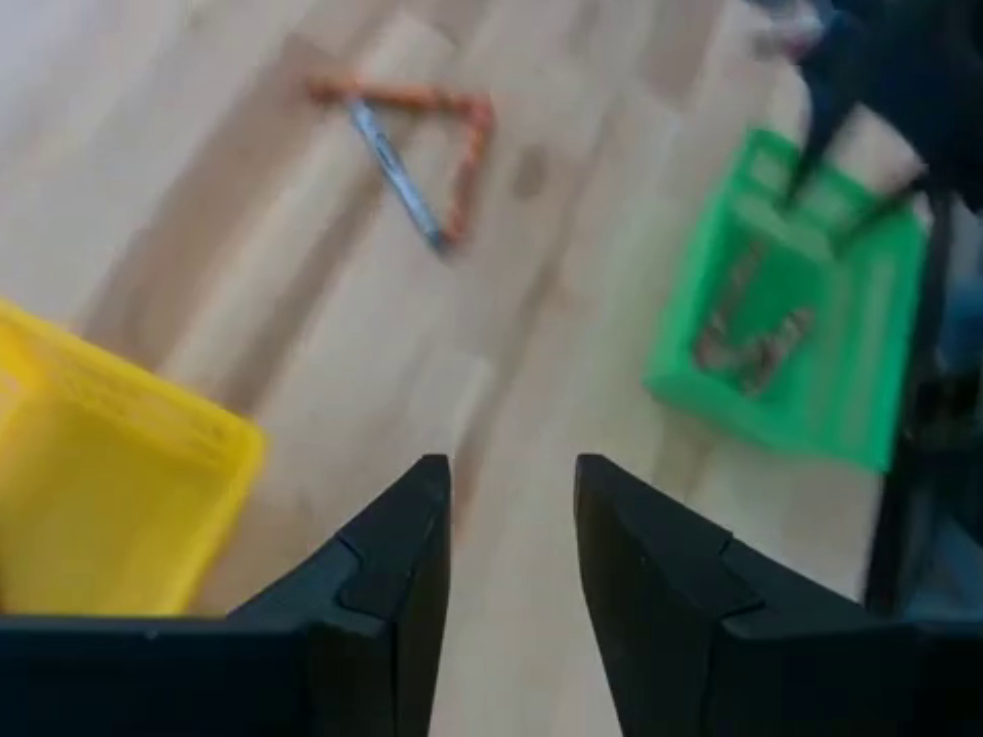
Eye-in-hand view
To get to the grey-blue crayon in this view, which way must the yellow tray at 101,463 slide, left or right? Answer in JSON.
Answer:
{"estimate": "right"}
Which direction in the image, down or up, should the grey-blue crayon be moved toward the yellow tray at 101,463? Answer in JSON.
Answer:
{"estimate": "down"}
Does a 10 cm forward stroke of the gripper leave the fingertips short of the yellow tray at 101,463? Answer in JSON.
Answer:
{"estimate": true}
